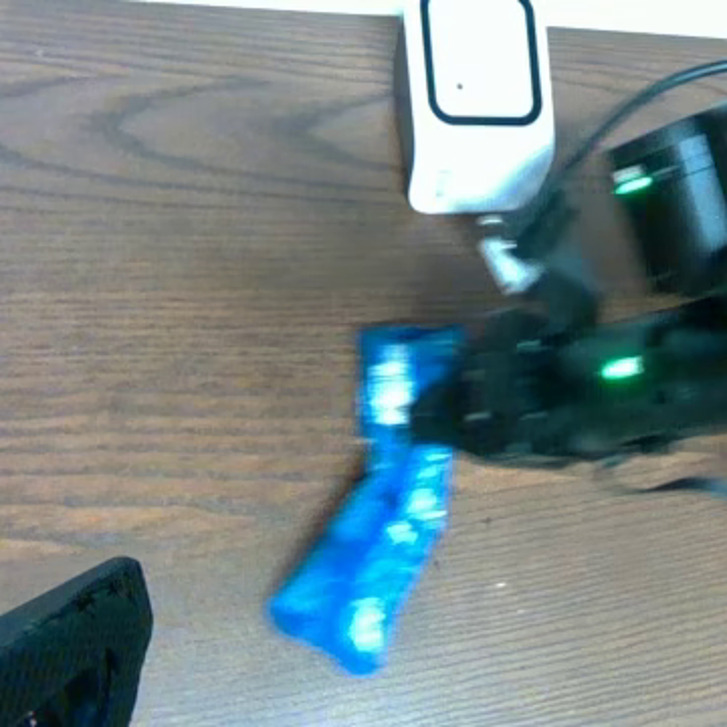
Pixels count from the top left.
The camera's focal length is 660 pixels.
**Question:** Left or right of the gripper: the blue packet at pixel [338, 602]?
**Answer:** From what I can see, left.

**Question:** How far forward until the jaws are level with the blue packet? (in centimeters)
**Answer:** About 16.2 cm, forward only.

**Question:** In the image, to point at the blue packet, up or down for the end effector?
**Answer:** Nudge it down.

